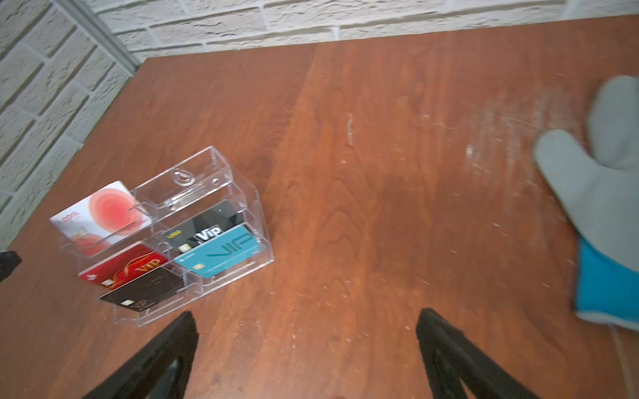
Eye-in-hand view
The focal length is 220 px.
Input: For someone opposite the camera, to bring the teal credit card near [234, 245] closer to the red card near [136, 259], should I say move it to your right or left?
Output: right
Input: Which way does the red card near [136, 259] slide in the picture if it's pulled toward the teal credit card near [234, 245], left or right?
Output: right
